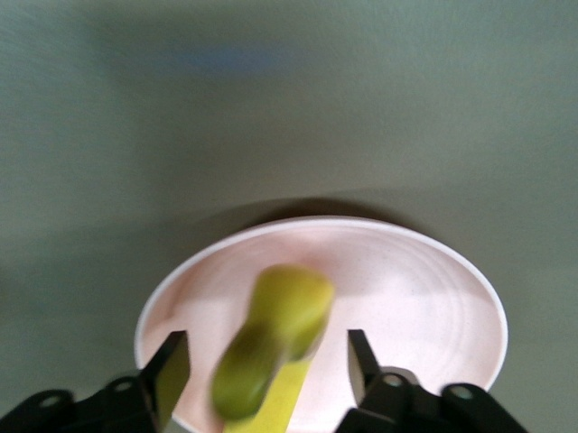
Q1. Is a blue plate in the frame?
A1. No

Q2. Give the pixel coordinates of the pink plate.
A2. <424, 308>

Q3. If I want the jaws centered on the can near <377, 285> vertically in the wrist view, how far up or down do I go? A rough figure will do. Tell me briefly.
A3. This image doesn't seem to have a can in it.

